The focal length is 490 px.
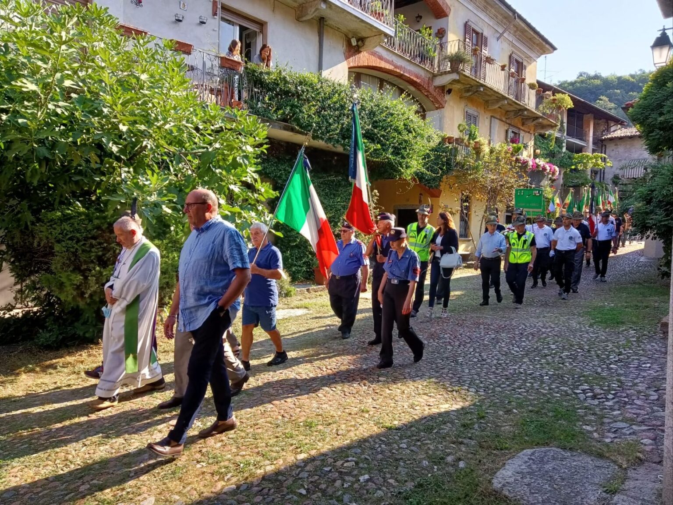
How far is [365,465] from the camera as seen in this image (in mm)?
3590

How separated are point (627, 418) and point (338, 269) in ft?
13.4

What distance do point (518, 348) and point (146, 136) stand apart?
5.62m

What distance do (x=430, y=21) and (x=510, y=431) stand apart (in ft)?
63.7

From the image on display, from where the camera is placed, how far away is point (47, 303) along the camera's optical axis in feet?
22.8

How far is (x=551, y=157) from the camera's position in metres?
30.6

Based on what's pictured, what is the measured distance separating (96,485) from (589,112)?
40002 millimetres

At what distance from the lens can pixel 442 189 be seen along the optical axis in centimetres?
1962

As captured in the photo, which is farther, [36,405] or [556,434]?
[36,405]

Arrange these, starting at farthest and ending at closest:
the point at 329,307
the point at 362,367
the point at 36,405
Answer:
the point at 329,307 → the point at 362,367 → the point at 36,405

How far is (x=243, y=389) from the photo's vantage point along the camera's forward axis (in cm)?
523

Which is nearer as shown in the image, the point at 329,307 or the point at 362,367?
the point at 362,367

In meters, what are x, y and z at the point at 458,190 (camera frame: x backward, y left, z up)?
(-19.92, -4.95, 2.53)

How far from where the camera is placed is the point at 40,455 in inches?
151

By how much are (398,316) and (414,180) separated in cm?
1293

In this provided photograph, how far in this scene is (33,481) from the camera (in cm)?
347

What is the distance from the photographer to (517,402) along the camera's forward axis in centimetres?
481

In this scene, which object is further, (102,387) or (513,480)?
(102,387)

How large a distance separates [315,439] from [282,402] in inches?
35.4

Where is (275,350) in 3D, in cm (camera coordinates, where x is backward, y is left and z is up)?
(-668, 83, -133)

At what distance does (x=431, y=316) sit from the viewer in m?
8.91

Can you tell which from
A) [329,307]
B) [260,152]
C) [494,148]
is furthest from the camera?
[494,148]

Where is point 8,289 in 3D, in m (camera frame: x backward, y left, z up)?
(-7.69, 5.13, -0.59)
